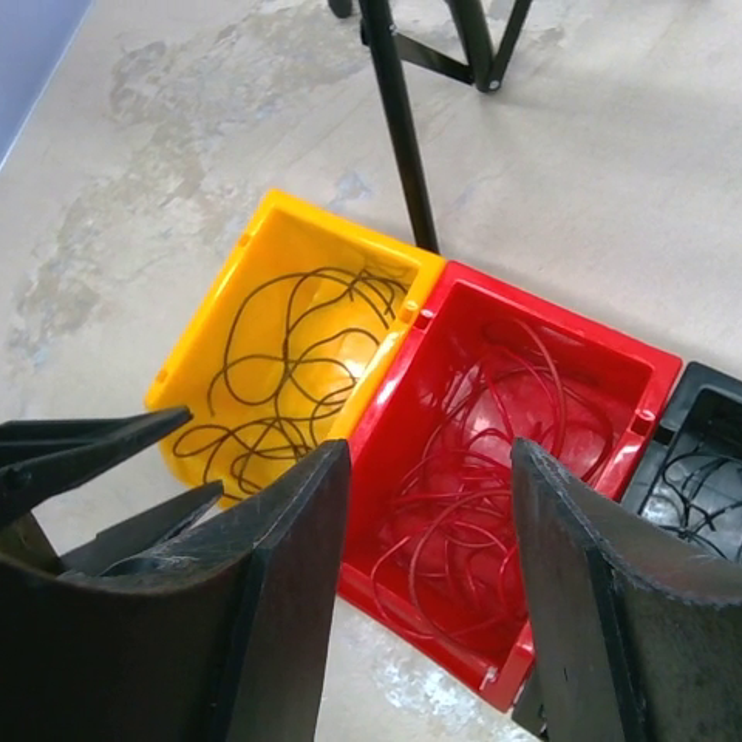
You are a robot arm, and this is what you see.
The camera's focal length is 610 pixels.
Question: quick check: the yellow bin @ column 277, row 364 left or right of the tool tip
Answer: Left.

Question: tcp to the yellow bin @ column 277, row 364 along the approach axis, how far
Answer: 18.3 cm.

